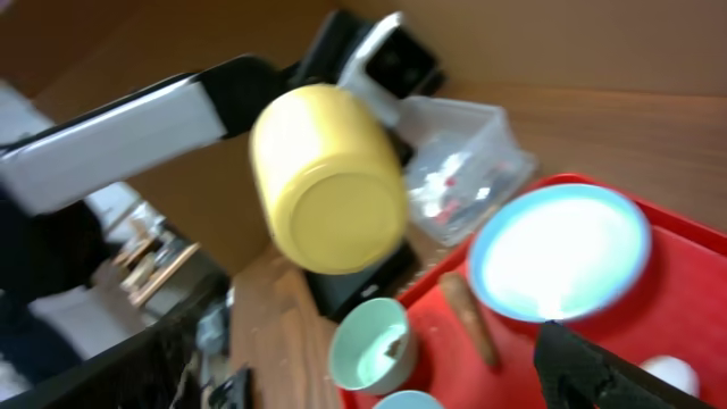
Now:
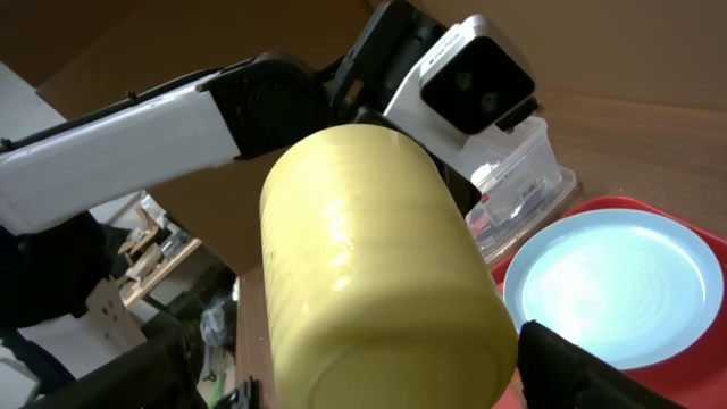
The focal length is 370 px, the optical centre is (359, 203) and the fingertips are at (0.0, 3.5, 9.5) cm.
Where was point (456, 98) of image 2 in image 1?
[388, 72]
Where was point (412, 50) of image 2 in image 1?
[354, 45]
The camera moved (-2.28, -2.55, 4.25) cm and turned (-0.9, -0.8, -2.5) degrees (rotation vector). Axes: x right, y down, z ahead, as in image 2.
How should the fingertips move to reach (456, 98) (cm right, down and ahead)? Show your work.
Same point in image 1: (388, 72)
Lens distortion: small
Without the rotation = (388, 72) rotated by (0.9, 0.8, 2.5) degrees = (399, 67)
Disparity in x = 399 - 456 = -57 px
Pixels from centre = 399 - 359 = 40 px
Depth = (focal length * move right - pixels from centre * move ahead) / disparity = (370 * (-2.28) - 40 * 4.25) / (-57) = (-843.6 - 170) / (-57) = -1013.6 / (-57) = 17.8 cm
Right of the camera = (x - centre x) * depth / focal length = (456 - 359) * 17.8 / 370 = 4.7 cm
Down from the camera = (y - centre y) * depth / focal length = (98 - 203) * 17.8 / 370 = -5.1 cm
From the fingertips = (right, down, depth) - fingertips = (4.7, -5.1, 17.8) - (0.0, 3.5, 9.5) = (4.7, -8.6, 8.3) cm
Between the fingers? no
